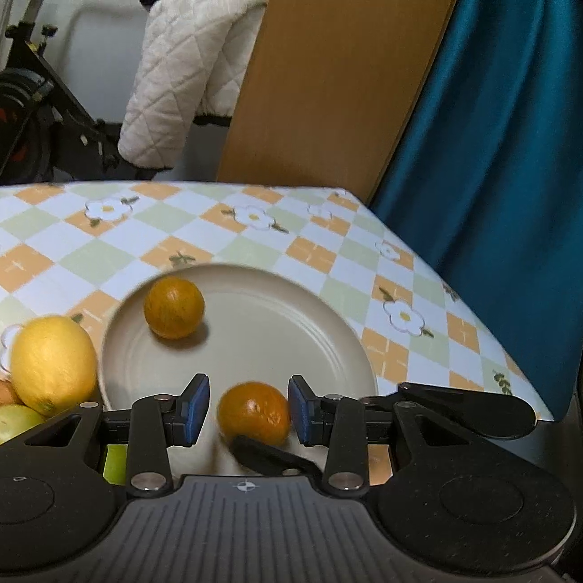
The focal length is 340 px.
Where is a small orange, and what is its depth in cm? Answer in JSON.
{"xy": [174, 307], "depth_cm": 21.9}
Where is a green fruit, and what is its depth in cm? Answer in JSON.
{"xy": [8, 426], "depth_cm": 12.6}
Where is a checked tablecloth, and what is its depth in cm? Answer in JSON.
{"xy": [76, 260], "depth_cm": 28.0}
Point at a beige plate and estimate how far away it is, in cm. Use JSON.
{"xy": [291, 328], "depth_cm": 27.7}
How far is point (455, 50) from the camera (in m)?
0.38
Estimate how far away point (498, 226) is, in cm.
44.0
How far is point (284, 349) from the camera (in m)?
0.26
